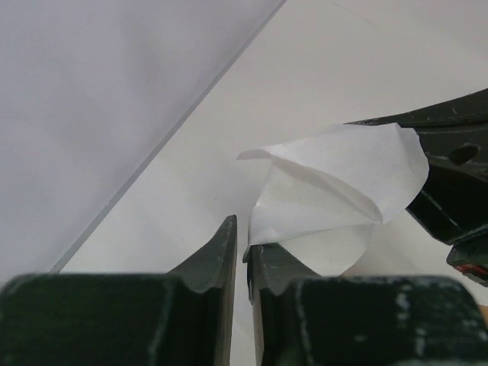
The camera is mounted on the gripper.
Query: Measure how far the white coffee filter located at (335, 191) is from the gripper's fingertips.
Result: 4.9 cm
